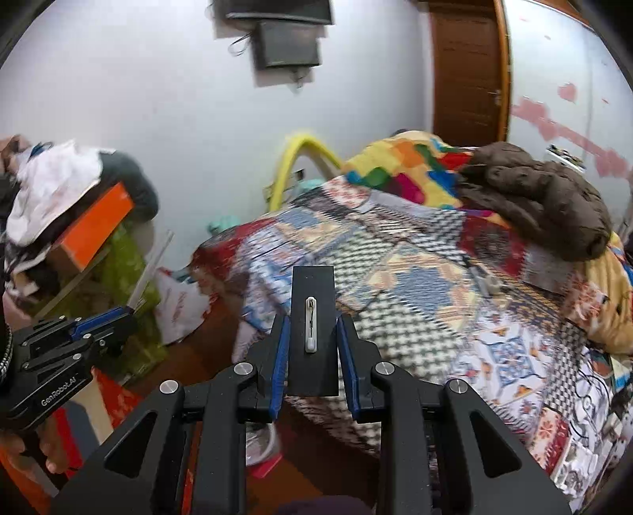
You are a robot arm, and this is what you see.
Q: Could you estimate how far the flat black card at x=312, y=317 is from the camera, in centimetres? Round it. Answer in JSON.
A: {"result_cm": 13}
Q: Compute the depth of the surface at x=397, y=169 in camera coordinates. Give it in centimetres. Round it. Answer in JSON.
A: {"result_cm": 78}
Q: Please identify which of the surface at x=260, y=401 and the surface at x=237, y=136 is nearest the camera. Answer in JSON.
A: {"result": "surface at x=260, y=401"}
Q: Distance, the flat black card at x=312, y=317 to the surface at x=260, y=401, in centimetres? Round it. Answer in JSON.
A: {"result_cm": 6}
